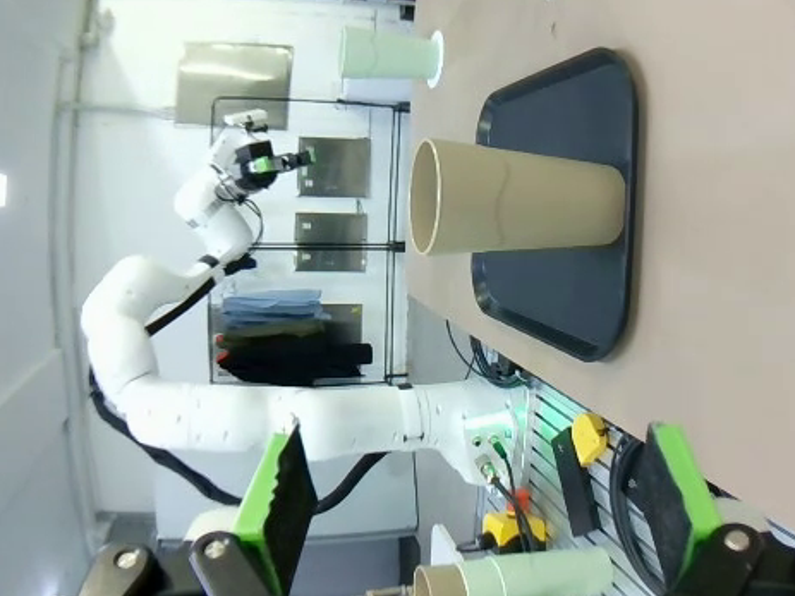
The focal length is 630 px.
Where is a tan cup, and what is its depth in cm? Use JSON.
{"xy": [481, 200], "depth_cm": 42.8}
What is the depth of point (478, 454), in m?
0.983
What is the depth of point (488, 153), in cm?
44.3
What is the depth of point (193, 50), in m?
4.010
